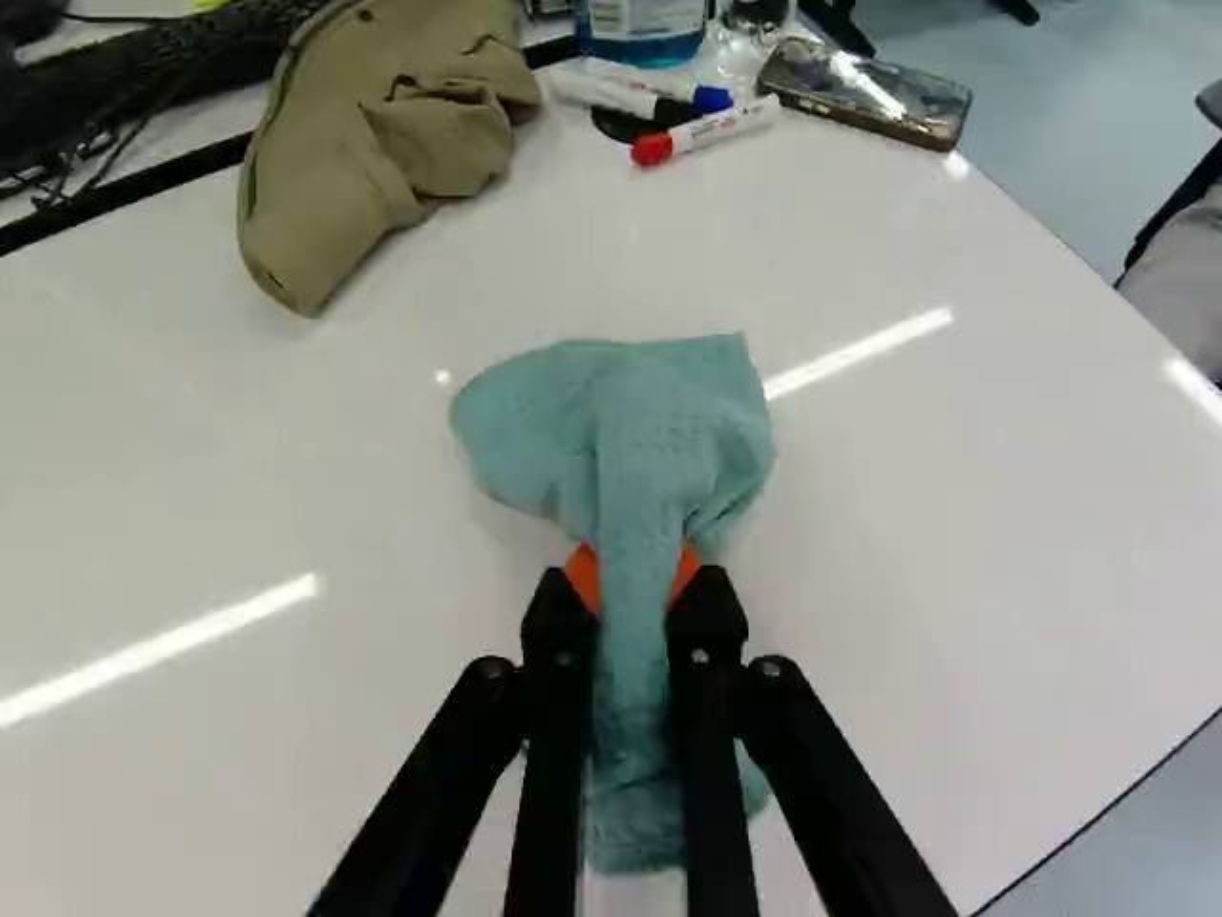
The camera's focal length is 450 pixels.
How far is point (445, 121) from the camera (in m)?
0.290
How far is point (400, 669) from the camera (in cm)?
20.7
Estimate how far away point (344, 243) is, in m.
0.281
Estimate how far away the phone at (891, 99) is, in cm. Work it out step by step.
Real size ≈ 16.0 cm
Opposite edges: (766, 63), (964, 121)
Size in the image = √((964 - 766)² + (121 - 63)²) = 206 px
Distance from the camera = focal length · real size / size in the image = 450 · 16.0 / 206 = 35.0 cm
